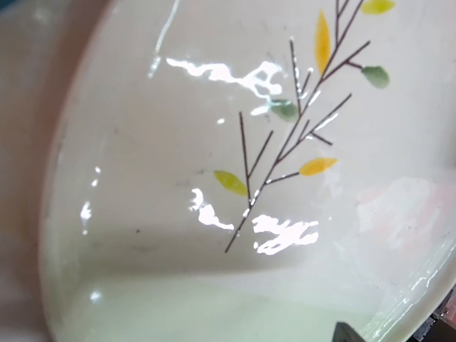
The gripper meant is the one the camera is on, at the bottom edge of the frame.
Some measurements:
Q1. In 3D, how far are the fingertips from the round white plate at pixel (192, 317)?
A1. Roughly 0.4 inches.

